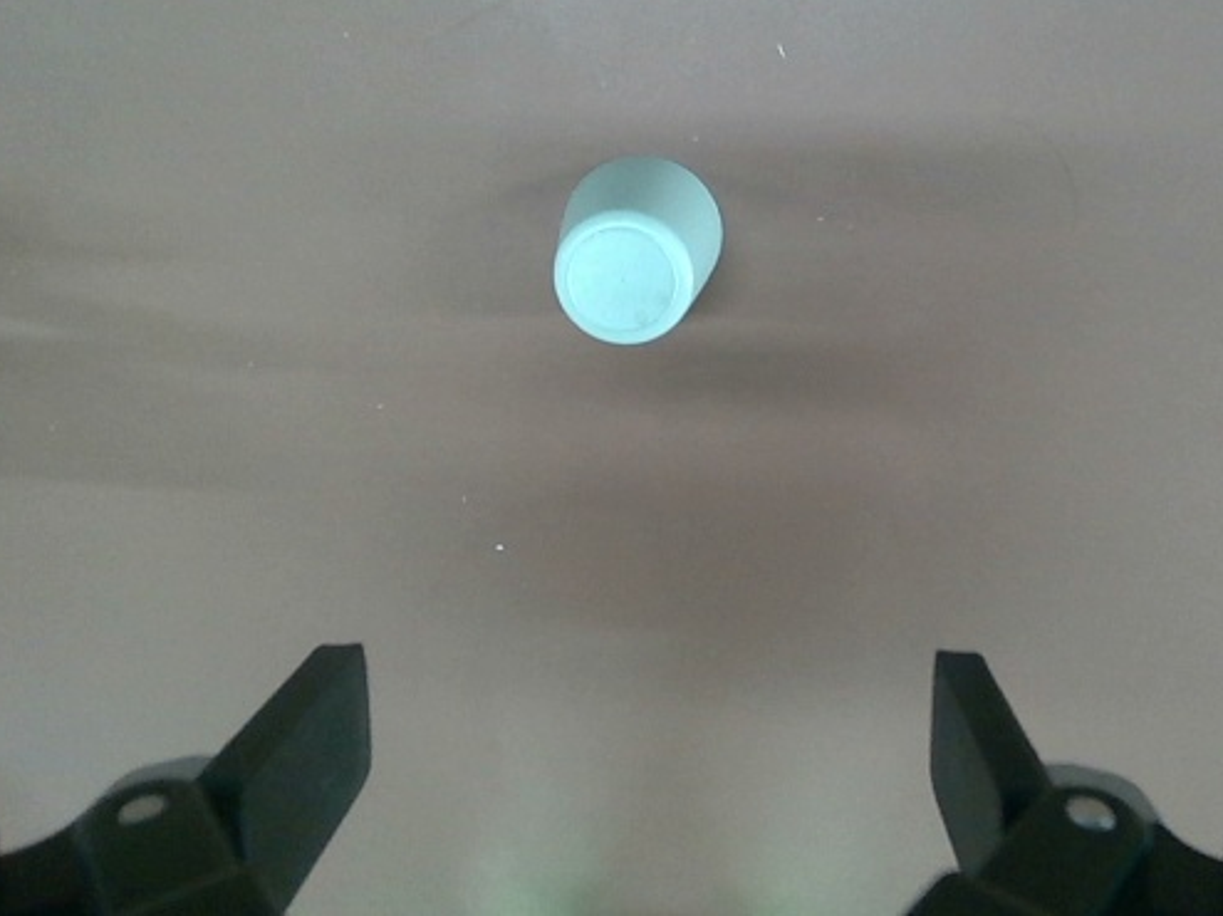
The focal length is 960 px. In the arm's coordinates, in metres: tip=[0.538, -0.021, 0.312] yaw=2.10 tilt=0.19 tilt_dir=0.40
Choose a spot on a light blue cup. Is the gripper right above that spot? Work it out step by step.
Light blue cup: pixel (644, 224)
Spot straight below the gripper: (707, 279)
Error right in the image ≈ -0.023 m
Error up in the image ≈ 0.032 m
Image right, in the arm's axes = (cos(yaw), sin(yaw)) = (cos(2.10), sin(2.10)) = (-0.505, 0.863)
Image up, in the arm's axes = (-sin(yaw), cos(yaw)) = (-0.863, -0.505)
Move = error right × image right + error up × image up = -0.023 × (-0.505, 0.863) + 0.032 × (-0.863, -0.505) = (-0.016, -0.036) m
Goal = tip + move = (0.538, -0.021) + (-0.016, -0.036) = (0.522, -0.057) m
Length of the move = √((-0.016)² + (-0.036)²) = 0.039 m
Lined up (within 0.02 m)? 0.039 ≥ 0.02, so no
